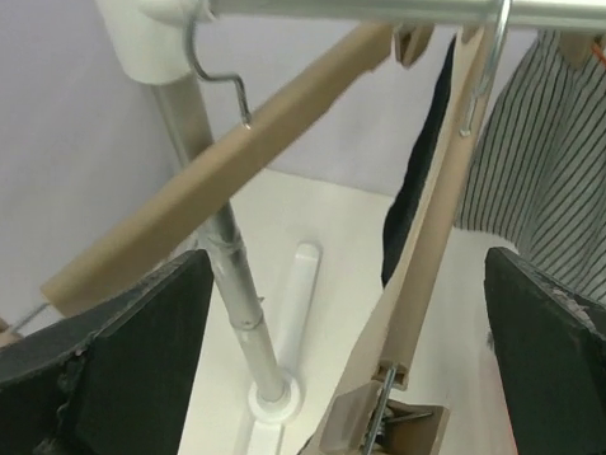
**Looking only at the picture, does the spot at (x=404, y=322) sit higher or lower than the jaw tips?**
lower

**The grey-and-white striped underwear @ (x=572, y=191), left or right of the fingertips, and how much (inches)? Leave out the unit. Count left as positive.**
-5.9

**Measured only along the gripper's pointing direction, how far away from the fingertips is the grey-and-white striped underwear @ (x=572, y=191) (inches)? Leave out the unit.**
5.9

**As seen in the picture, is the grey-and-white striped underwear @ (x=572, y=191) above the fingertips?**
yes

